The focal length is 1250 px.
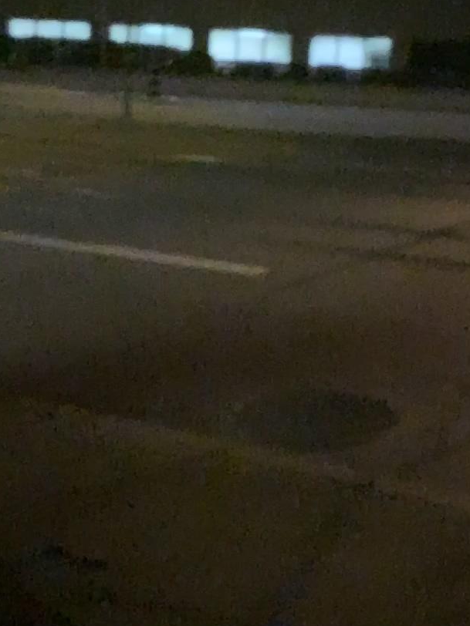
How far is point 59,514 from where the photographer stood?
3.80 metres

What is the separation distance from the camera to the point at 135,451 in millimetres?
4446

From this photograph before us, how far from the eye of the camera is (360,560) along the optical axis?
3501 millimetres

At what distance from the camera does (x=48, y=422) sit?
4749mm

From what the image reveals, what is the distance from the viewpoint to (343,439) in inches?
186

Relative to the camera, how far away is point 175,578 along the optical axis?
3325 millimetres
